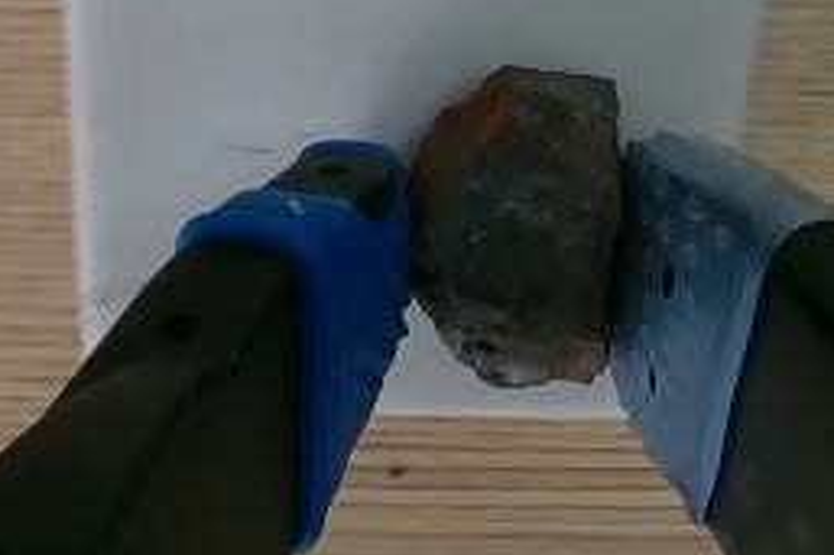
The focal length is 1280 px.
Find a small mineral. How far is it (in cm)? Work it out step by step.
Pixel: (517, 167)
Endpoints: (414, 230), (619, 223)
Apparent span = √((619 - 414)² + (230 - 223)²) = 205 px
Physical span ≈ 2.0 cm
Depth = focal length · physical span / apparent span = 1280 · 2.0 / 205 = 12.5 cm
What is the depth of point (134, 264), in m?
0.117
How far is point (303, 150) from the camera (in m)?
0.112
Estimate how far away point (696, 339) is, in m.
0.114
